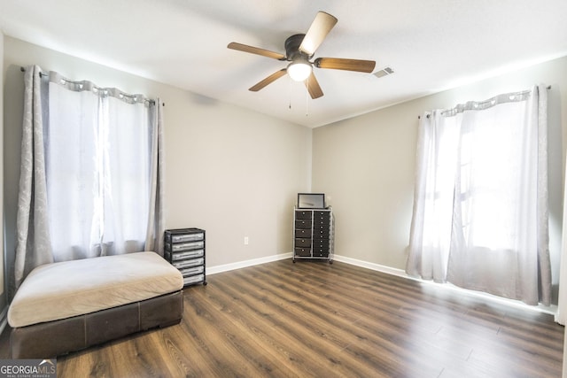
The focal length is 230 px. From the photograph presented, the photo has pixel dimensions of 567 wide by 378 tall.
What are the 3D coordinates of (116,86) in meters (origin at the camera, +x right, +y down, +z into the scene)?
(-1.99, -1.23, 2.80)

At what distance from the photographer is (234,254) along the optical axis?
151 inches

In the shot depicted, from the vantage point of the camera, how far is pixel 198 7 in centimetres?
182

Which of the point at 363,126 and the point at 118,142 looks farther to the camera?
the point at 363,126

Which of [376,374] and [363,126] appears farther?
[363,126]

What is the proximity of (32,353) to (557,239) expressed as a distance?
4.63 m

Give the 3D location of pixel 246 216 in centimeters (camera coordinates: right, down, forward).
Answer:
(-63, 47, 404)

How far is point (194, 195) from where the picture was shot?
3.45 metres

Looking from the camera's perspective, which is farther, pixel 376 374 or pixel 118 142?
pixel 118 142

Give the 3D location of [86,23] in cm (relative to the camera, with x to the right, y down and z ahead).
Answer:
(-169, -142, 201)

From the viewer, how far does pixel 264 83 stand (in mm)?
2488

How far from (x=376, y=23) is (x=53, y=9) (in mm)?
2592

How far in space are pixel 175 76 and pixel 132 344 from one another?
2875 millimetres

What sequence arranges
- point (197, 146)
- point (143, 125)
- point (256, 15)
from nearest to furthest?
point (256, 15), point (143, 125), point (197, 146)

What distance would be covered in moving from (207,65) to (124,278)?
2317 mm

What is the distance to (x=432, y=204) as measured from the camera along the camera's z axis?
10.5 feet

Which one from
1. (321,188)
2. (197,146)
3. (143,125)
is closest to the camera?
(143,125)

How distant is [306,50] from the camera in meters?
1.87

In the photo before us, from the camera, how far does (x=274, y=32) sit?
208 centimetres

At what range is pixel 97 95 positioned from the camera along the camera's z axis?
2.60 meters

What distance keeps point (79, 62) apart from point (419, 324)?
4.42m

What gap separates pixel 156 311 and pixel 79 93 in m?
2.39

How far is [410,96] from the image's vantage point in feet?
11.1
